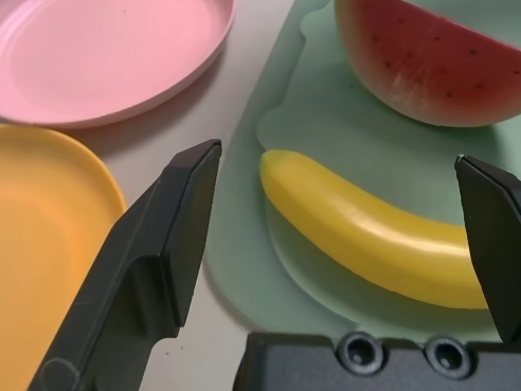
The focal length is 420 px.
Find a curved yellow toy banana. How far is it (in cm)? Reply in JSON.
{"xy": [415, 255], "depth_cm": 17.0}
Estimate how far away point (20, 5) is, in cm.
31.2
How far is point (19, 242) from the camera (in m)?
0.217
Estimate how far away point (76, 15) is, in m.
0.317
